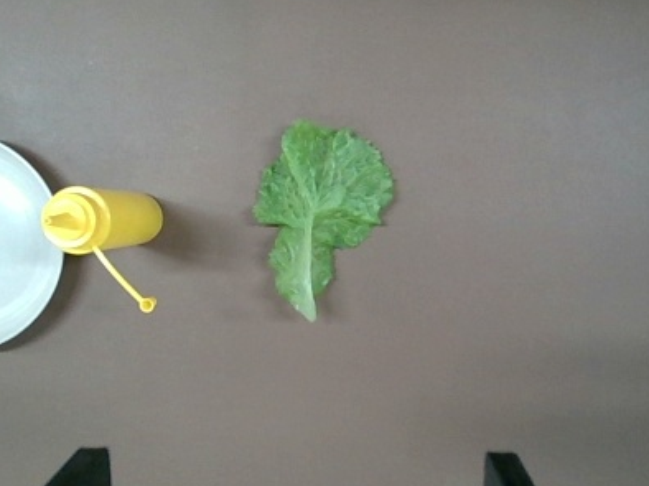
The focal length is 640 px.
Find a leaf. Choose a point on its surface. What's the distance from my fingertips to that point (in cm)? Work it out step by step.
Where the fingertips would meet: at (303, 467), depth ≈ 16.4 cm
Leaf: at (328, 186), depth ≈ 56.8 cm
Forward = object depth - fingertip depth = 56.8 - 16.4 = 40.4 cm
Right of the fingertips ≈ -0.4 cm
Down from the fingertips ≈ -10.2 cm
Distance = √(forward² + right² + down²) = √(40.4² + (-0.4)² + (-10.2)²) = 41.7 cm
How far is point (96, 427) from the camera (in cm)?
59.7
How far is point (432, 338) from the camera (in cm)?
59.3
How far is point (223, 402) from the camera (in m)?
0.596
